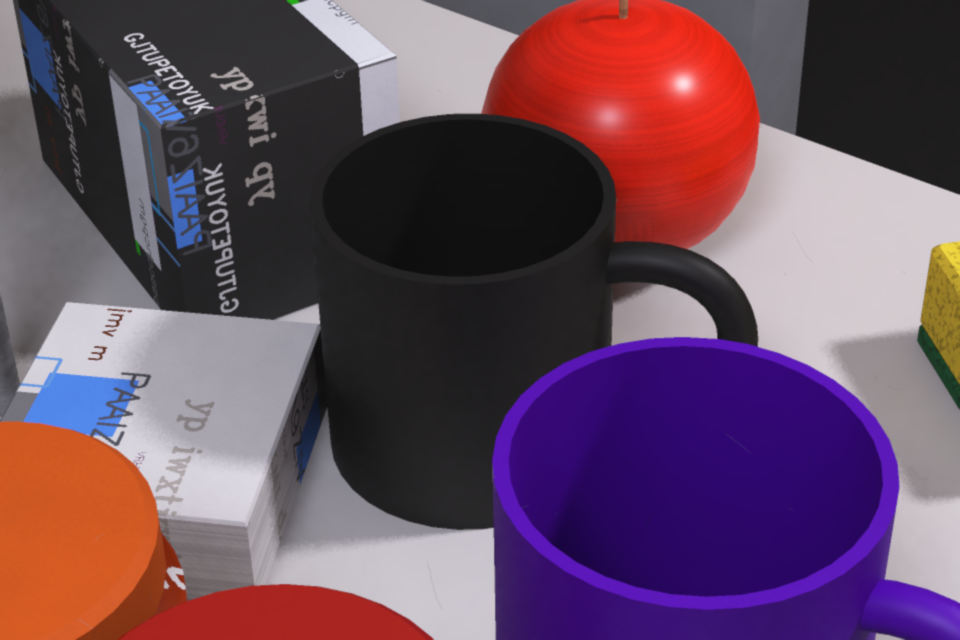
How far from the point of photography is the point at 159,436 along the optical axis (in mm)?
457

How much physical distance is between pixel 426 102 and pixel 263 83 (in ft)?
0.459

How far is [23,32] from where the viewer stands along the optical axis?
0.574 metres

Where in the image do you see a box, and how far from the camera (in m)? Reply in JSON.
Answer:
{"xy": [191, 421], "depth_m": 0.461}

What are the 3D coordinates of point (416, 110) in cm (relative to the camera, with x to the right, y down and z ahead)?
(-2.1, -7.0, 63.0)

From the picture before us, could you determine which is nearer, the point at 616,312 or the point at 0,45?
the point at 616,312

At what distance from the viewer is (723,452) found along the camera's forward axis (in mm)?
391

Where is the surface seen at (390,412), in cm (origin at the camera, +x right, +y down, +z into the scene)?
(-2.2, 2.2, 45.3)

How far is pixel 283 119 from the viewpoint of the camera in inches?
19.82

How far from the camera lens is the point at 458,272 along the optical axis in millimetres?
509

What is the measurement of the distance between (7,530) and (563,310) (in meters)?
0.161

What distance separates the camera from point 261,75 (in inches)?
19.82

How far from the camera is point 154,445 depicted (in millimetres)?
454

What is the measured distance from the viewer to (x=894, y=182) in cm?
59.1

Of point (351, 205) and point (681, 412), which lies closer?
point (681, 412)

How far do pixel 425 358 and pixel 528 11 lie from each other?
62.47 inches

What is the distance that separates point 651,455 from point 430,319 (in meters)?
0.066

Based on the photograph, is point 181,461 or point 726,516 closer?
point 726,516
